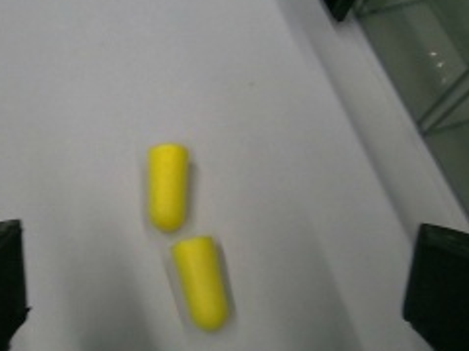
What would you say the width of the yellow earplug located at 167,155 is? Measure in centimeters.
1.1 cm
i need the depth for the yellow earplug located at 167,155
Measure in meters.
0.124 m
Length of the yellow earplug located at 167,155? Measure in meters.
0.025 m
